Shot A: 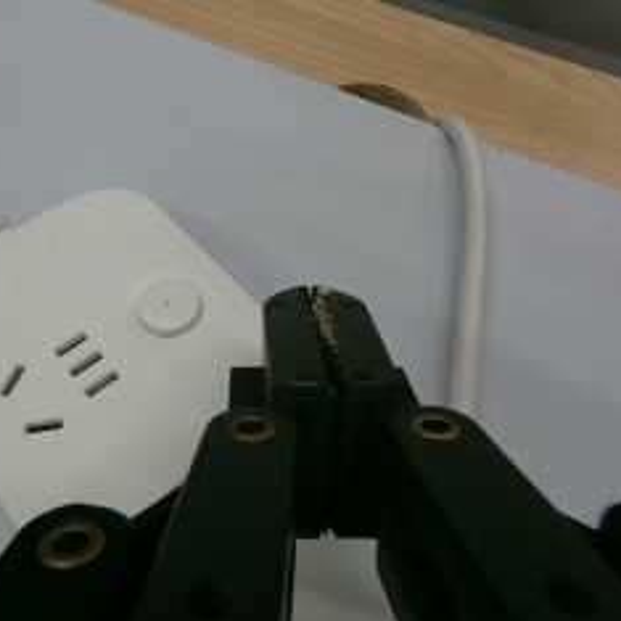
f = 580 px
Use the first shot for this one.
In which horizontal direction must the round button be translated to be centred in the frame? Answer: right
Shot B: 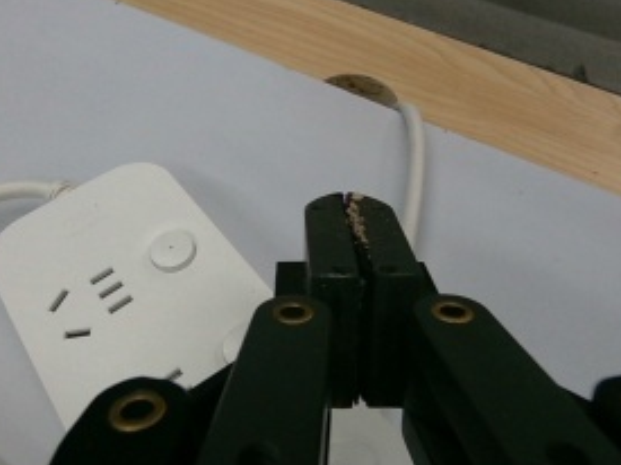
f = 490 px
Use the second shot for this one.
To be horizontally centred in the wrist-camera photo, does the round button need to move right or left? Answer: right
